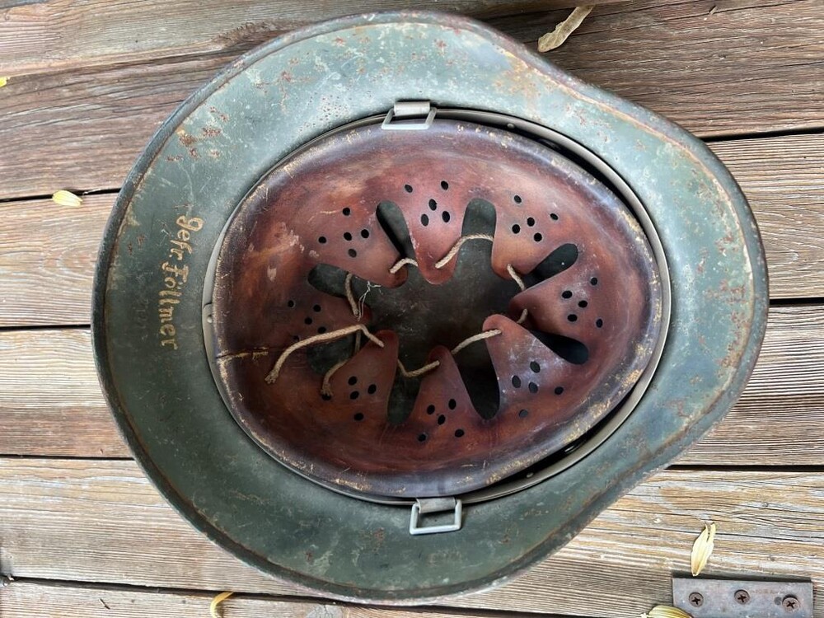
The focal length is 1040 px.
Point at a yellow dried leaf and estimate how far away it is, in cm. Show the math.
Pixel: (703, 549)
Opposite edges: (694, 576), (711, 523)
Size in the image = √((711 - 694)² + (576 - 523)²) = 56 px
True size ≈ 2.8 cm
Depth = focal length × true size / size in the image = 1040 × 2.8 / 56 = 52.0 cm
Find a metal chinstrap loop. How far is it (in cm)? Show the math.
Pixel: (409, 115)
Opposite edges: (381, 124), (437, 110)
Size in the image = √((437 - 381)² + (124 - 110)²) = 58 px
True size ≈ 2.5 cm
Depth = focal length × true size / size in the image = 1040 × 2.5 / 58 = 44.8 cm
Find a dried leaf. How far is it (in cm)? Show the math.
Pixel: (564, 30)
Opposite edges: (538, 50), (591, 6)
Size in the image = √((591 - 538)² + (50 - 6)²) = 69 px
True size ≈ 3.3 cm
Depth = focal length × true size / size in the image = 1040 × 3.3 / 69 = 49.7 cm
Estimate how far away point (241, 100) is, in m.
0.456
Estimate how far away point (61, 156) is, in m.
0.567
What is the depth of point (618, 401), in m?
0.451
